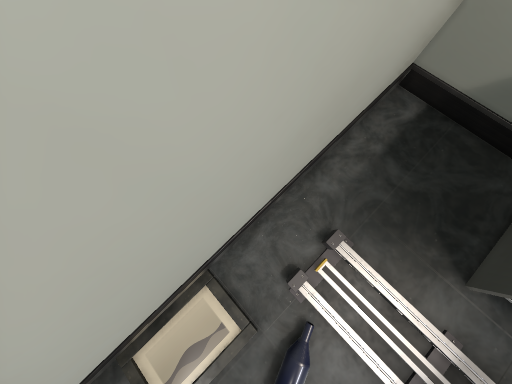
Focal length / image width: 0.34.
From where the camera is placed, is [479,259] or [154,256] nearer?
[154,256]

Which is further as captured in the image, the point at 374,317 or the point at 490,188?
the point at 490,188

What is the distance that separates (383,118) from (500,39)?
14.32 inches

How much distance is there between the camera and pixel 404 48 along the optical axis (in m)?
0.49

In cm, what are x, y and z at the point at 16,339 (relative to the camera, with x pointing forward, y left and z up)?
(17.8, 22.5, -13.9)

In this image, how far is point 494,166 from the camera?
0.79 m

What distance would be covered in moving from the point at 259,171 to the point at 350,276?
608 mm

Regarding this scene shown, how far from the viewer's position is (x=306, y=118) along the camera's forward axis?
32.7 centimetres

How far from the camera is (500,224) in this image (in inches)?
28.56

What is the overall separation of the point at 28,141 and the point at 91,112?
0.087ft

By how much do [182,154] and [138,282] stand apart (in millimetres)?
267

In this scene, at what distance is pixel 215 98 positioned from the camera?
141 millimetres

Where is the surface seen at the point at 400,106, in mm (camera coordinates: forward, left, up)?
(882, -673, 398)

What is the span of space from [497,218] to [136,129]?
1.19 meters

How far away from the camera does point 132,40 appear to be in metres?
0.08

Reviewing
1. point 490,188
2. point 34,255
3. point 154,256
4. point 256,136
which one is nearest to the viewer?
point 34,255

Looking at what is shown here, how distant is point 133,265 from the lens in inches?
9.76

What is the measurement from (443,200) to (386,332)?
0.55 m

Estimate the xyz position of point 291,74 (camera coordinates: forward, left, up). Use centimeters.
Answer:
(19.2, -3.6, 11.9)

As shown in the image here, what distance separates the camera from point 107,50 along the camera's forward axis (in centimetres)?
7.8

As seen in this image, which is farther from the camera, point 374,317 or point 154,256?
point 374,317

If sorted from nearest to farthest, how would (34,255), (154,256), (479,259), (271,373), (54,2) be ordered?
1. (54,2)
2. (34,255)
3. (154,256)
4. (271,373)
5. (479,259)

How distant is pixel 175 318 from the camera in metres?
0.69
